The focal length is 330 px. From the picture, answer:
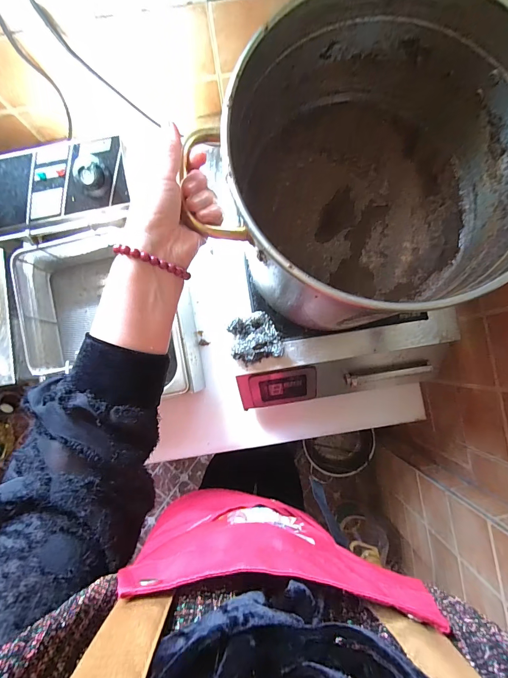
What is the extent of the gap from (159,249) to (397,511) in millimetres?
1227

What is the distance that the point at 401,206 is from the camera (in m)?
0.414

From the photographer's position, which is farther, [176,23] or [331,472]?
[331,472]

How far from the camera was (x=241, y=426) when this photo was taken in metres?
0.759

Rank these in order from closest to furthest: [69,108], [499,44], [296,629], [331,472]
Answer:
1. [296,629]
2. [499,44]
3. [69,108]
4. [331,472]

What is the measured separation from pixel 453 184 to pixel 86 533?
20.52 inches

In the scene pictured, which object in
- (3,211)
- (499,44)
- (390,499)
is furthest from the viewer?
(390,499)

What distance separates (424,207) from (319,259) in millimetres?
146

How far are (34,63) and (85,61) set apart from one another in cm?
8.5

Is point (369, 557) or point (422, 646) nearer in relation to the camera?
point (422, 646)

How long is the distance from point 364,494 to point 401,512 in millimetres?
224

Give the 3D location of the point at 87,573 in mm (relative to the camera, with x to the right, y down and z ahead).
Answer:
(-106, 150, 213)

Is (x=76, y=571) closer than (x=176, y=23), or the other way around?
(x=76, y=571)

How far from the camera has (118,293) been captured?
0.914 ft

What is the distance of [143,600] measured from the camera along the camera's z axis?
19.3cm

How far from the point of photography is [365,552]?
3.364 ft

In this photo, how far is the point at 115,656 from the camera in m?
0.160

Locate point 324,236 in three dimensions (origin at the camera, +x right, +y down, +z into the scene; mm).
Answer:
(88, -127, 415)

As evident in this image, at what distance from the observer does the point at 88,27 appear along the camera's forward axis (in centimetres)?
53.2

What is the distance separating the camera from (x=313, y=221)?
0.417 m

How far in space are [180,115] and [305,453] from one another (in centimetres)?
115.4

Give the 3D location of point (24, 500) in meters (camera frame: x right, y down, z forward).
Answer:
(-0.158, 0.111, 0.230)

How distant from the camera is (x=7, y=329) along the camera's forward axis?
2.505ft
